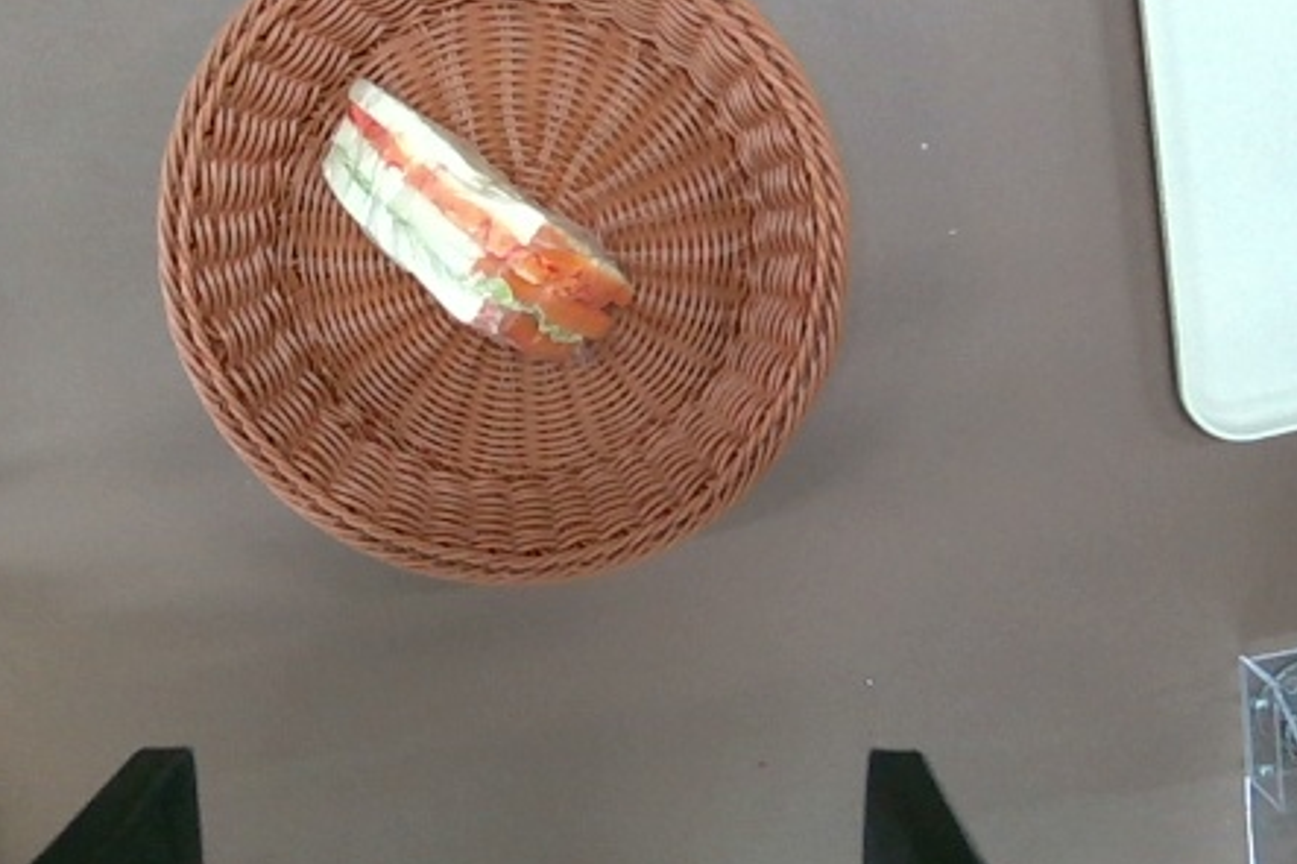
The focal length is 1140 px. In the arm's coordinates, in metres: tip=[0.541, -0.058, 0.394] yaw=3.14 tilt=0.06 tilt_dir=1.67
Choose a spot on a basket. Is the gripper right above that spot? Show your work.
Basket: at (601, 65)
Going straight down, the gripper lands at: (590, 330)
Error right in the image ~ 0.008 m
Error up in the image ~ 0.122 m
Image right, in the arm's axes = (cos(yaw), sin(yaw)) = (cos(3.14), sin(3.14)) = (-1.000, 0.002)
Image up, in the arm's axes = (-sin(yaw), cos(yaw)) = (-0.002, -1.000)
Move = error right * image right + error up * image up = 0.008 * (-1.000, 0.002) + 0.122 * (-0.002, -1.000) = (-0.008, -0.122) m
Target = tip + move = (0.541, -0.058) + (-0.008, -0.122) = (0.533, -0.180) m
Length of the move = sqrt((-0.008)**2 + (-0.122)**2) = 0.122 m
Lined up (within 0.02 m)? 0.122 >= 0.02, so no
